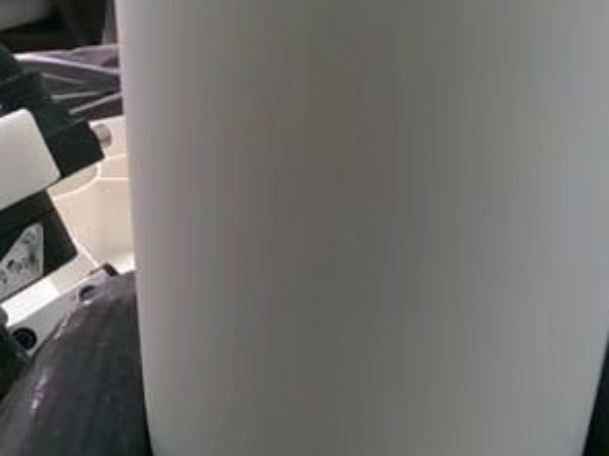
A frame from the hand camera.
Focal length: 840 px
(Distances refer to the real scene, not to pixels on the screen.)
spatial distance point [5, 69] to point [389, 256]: 14.0 centimetres
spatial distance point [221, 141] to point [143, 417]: 2.3 centimetres
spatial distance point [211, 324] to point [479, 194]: 2.0 centimetres
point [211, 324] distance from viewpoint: 5.6 centimetres
